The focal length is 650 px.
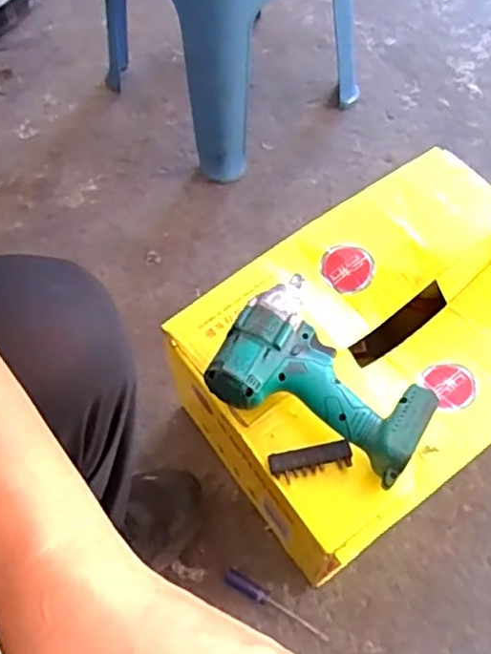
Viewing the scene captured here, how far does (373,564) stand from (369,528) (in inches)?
8.43

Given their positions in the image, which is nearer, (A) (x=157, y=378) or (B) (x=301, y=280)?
(B) (x=301, y=280)

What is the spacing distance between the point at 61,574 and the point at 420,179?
1.967ft

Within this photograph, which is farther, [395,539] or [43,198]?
[43,198]

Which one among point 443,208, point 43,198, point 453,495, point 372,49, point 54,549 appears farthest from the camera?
point 372,49

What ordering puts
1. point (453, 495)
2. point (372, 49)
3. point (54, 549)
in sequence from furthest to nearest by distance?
point (372, 49) > point (453, 495) > point (54, 549)

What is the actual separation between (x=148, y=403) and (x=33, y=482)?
612mm

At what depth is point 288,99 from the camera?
1.050 metres

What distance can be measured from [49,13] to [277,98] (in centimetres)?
46.4

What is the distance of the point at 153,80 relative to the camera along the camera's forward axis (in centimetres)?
112.5

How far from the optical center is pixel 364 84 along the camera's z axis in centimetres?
107.2

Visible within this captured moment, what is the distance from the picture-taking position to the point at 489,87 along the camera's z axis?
1.071 meters

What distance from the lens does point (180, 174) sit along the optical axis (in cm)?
100.4

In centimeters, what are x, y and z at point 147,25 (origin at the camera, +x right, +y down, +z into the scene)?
(-16.7, -51.9, 111.7)

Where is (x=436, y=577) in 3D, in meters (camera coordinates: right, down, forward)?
(0.216, 0.282, 0.722)

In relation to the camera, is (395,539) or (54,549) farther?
(395,539)

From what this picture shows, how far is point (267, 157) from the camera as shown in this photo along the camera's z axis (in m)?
0.989

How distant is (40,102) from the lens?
1.066 metres

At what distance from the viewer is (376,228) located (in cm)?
67.4

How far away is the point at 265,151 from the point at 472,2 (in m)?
0.547

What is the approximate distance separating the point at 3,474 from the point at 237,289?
446 mm

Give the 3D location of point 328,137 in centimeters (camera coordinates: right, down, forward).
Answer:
(13.1, -30.0, 101.1)

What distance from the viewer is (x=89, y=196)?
98.8cm
